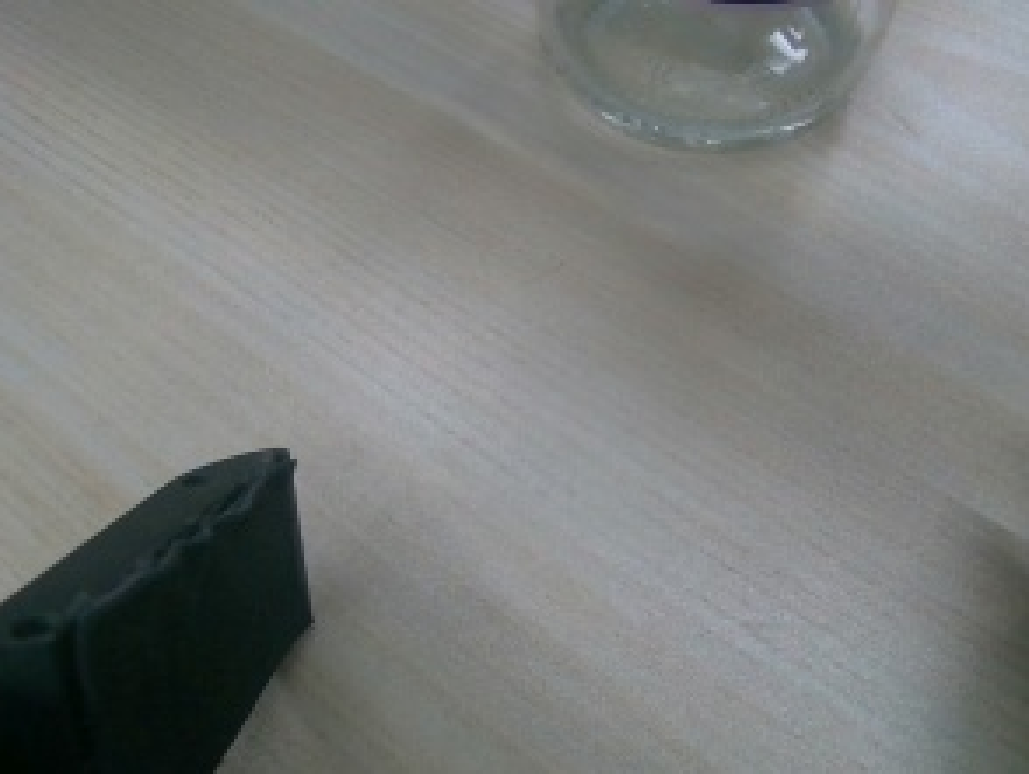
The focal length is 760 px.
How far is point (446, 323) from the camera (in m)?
0.118
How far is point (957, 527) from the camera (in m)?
0.104
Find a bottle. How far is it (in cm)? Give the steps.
Location: (712, 75)
Edges: (561, 73), (862, 73)
Span in the image = 862 - 561 = 301 px
Actual span ≈ 5.7 cm
Distance = focal length × actual span / span in the image = 760 × 5.7 / 301 = 14.4 cm
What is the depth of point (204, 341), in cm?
11.7
